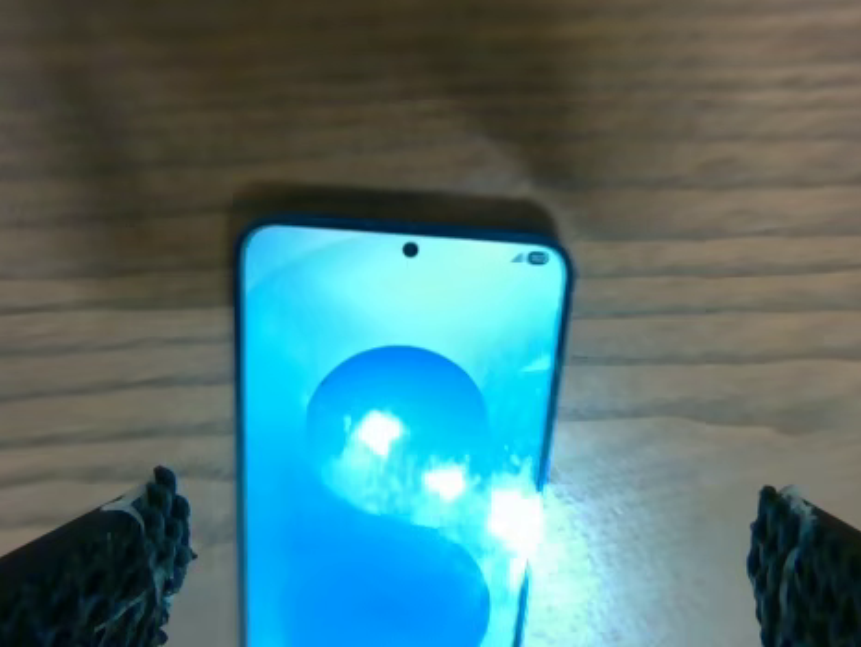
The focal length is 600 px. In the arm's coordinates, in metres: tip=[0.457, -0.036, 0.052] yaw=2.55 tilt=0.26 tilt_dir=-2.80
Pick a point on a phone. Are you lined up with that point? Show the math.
Phone: at (401, 317)
Where the gripper would land: (437, 406)
Gap right in the image ≈ -0.008 m
Gap up in the image ≈ 0.022 m
Image right, in the arm's axes = (cos(yaw), sin(yaw)) = (cos(2.55), sin(2.55)) = (-0.830, 0.558)
Image up, in the arm's axes = (-sin(yaw), cos(yaw)) = (-0.558, -0.830)
Move = gap right * image right + gap up * image up = -0.008 * (-0.830, 0.558) + 0.022 * (-0.558, -0.830) = (-0.006, -0.023) m
Goal = tip + move = (0.457, -0.036) + (-0.006, -0.023) = (0.451, -0.059) m
Length of the move = sqrt((-0.006)^2 + (-0.023)^2) = 0.024 m
Lined up (within 0.02 m)? 0.024 >= 0.02, so no
